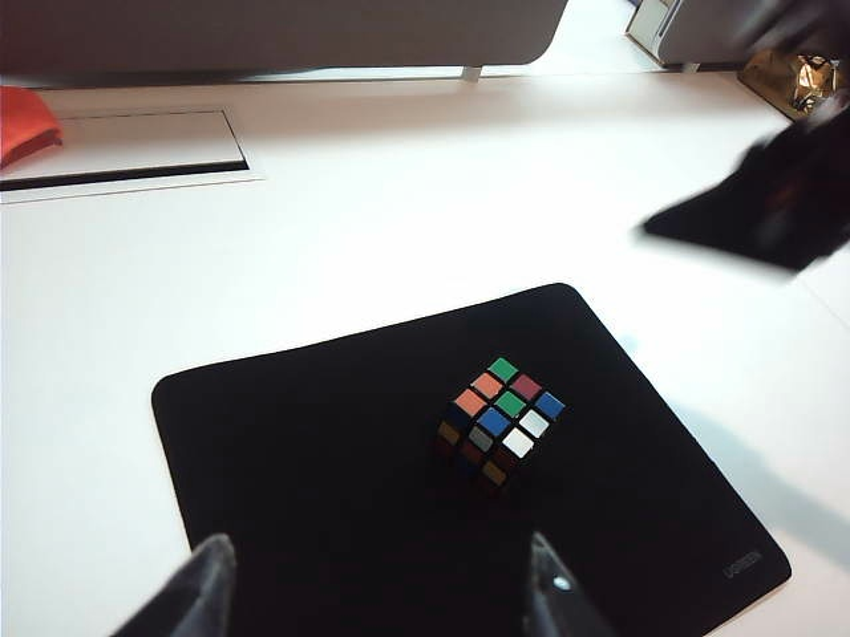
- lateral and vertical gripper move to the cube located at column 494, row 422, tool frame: 43 mm right and 157 mm down
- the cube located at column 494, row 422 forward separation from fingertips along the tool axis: 232 mm
